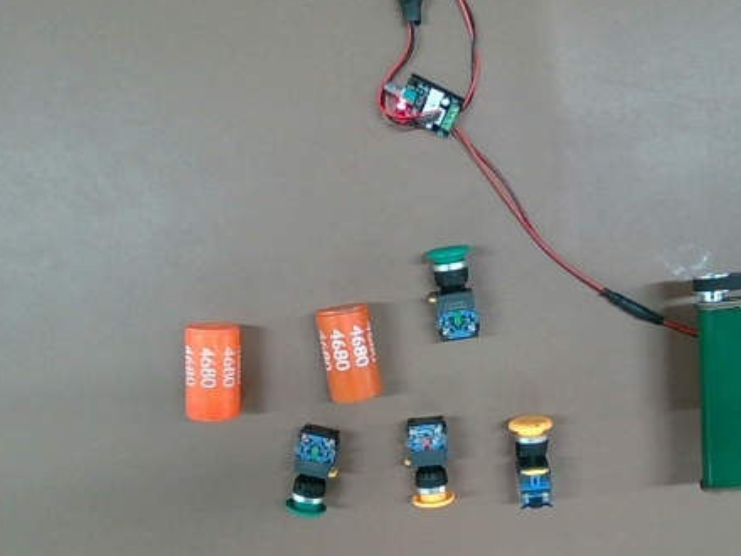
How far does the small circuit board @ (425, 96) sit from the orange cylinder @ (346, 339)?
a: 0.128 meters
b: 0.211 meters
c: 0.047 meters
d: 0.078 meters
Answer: b
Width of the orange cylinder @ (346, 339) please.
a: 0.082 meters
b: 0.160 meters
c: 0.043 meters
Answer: c
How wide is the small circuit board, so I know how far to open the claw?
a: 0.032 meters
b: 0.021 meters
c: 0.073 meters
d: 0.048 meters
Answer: d
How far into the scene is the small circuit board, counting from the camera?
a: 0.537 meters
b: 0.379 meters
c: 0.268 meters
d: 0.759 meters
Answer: a
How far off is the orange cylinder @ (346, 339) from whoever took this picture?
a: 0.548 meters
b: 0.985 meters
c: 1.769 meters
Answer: a
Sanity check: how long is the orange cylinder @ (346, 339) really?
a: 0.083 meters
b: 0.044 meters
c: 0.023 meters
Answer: a
